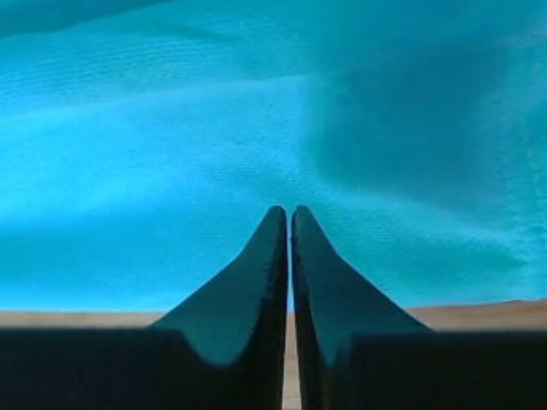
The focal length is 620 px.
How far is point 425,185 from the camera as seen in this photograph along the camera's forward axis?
0.491 feet

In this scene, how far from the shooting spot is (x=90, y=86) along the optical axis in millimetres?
139

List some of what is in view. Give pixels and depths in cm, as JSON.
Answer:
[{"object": "mint t-shirt", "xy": [429, 126], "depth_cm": 13.7}]

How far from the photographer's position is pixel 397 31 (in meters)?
0.12

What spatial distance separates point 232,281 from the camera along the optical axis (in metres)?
0.10

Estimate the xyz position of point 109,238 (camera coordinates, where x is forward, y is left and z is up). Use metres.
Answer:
(0.193, 0.050, -0.010)

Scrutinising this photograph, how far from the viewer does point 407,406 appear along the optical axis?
33 millimetres

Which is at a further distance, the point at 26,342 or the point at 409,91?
the point at 409,91

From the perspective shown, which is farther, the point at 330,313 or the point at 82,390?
the point at 330,313

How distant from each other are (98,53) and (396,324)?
0.288 feet

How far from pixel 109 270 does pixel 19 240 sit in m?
0.03

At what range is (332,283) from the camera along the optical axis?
0.10 metres

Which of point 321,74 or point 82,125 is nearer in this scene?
point 321,74

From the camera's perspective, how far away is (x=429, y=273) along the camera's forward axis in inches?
6.73

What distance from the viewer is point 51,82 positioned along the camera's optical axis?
139 mm

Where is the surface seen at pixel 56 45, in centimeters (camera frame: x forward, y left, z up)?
(13.3, 4.7, 3.5)

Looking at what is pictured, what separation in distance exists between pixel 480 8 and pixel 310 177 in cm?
6.2

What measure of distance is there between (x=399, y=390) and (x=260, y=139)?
0.12 meters
